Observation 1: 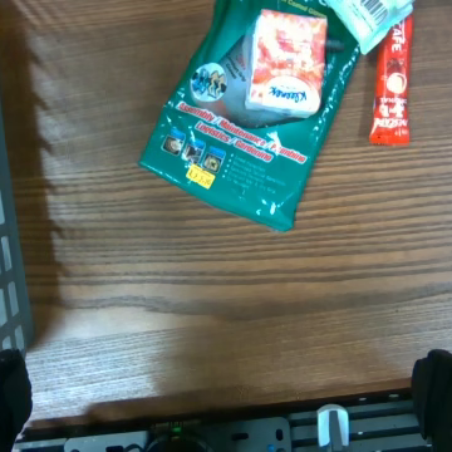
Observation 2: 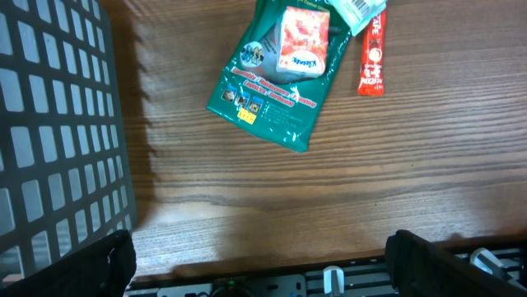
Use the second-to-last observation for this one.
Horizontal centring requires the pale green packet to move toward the left.
